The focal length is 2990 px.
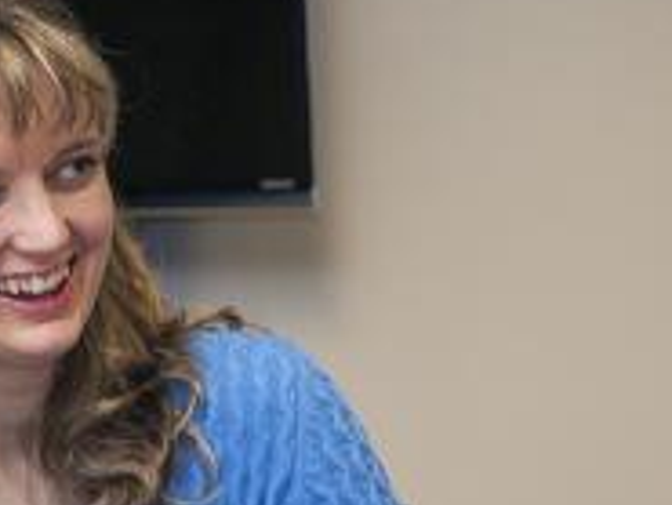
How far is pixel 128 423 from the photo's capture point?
1885mm

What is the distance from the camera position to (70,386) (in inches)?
75.3

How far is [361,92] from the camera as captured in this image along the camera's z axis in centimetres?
318

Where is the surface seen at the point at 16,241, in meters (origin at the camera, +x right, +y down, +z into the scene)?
(-0.19, -0.01, 1.85)

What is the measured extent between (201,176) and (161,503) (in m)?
1.20

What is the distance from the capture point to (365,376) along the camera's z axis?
3215mm

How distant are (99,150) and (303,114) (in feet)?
3.75

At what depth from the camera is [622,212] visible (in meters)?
3.23

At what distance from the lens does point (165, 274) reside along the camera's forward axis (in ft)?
10.3

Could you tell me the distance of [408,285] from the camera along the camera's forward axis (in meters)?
3.21

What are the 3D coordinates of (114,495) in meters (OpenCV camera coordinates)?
(-0.13, 0.15, 1.84)

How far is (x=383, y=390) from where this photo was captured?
322cm

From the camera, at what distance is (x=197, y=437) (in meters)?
1.88

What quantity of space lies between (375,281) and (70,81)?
4.42ft

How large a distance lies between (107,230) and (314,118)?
1245 millimetres

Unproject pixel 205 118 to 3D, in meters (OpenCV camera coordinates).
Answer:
(-0.13, -0.13, 3.03)

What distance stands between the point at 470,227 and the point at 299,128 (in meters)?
0.26
